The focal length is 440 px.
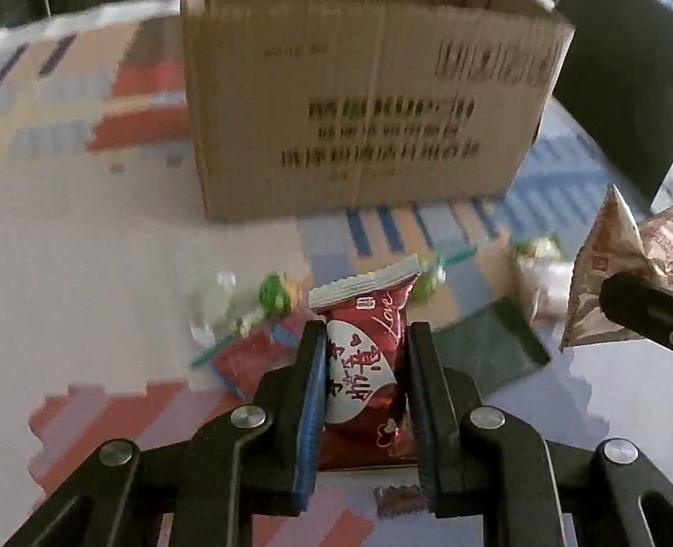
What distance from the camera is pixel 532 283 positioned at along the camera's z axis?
255mm

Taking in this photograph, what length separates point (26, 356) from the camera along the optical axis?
0.22m

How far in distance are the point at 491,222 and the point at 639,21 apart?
2.061ft

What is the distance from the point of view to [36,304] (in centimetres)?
24.6

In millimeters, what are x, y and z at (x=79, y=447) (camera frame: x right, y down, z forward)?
(-140, 98, 199)

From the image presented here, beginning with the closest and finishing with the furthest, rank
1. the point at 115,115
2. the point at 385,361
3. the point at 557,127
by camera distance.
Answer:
1. the point at 385,361
2. the point at 115,115
3. the point at 557,127

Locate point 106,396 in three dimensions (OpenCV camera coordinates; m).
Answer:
(-0.130, 0.072, 0.219)

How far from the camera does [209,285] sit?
0.882 ft

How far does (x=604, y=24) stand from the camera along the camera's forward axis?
2.009 ft

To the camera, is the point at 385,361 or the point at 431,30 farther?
the point at 431,30

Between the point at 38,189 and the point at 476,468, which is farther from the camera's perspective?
the point at 38,189

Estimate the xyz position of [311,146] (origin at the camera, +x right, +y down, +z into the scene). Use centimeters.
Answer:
(-1.5, -7.5, 25.4)

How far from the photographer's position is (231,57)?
19.6 centimetres

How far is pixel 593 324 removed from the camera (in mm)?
150

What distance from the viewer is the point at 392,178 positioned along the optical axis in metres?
0.29

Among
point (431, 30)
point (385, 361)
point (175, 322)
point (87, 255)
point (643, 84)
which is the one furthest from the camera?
point (643, 84)

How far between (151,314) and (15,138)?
11.01 inches

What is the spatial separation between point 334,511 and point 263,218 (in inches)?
7.65

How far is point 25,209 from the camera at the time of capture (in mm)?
292

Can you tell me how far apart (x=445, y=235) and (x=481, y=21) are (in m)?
0.15

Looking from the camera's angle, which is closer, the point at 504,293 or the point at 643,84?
the point at 504,293

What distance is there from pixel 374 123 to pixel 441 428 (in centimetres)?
20.8

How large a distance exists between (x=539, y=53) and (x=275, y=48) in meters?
0.16
